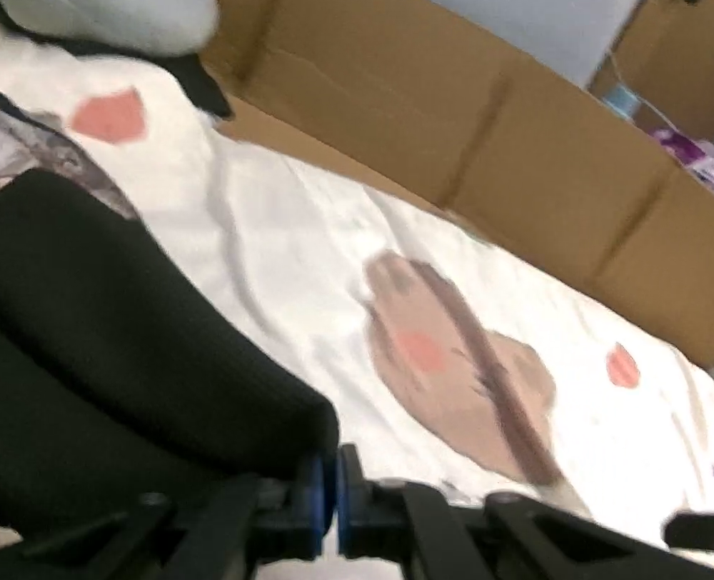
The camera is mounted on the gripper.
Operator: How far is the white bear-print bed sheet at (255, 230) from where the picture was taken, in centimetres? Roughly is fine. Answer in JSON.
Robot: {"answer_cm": 43}
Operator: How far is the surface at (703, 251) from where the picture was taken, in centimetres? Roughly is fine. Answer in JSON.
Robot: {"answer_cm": 56}
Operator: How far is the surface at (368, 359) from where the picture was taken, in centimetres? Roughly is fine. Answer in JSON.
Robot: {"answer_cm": 39}
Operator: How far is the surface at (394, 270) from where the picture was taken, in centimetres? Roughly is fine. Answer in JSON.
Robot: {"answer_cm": 48}
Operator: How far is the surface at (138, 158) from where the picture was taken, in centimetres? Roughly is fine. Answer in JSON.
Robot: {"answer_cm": 40}
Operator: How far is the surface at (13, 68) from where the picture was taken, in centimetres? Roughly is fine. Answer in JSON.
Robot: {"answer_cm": 36}
